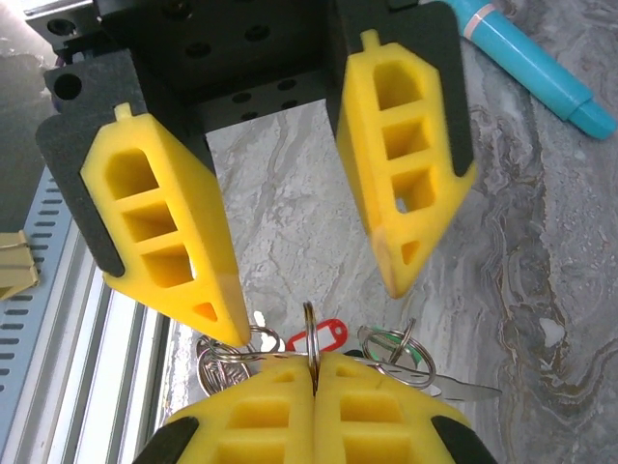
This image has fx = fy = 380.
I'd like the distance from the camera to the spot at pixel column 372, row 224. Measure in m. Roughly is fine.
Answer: 0.10 meters
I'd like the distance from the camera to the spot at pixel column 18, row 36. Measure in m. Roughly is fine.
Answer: 0.42 meters
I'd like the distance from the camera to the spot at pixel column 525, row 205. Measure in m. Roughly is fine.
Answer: 0.33 meters
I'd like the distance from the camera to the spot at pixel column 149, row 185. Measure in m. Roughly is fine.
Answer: 0.10 meters
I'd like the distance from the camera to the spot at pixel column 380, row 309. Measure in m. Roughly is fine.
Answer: 0.29 meters
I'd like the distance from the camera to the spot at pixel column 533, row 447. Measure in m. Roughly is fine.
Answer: 0.25 meters
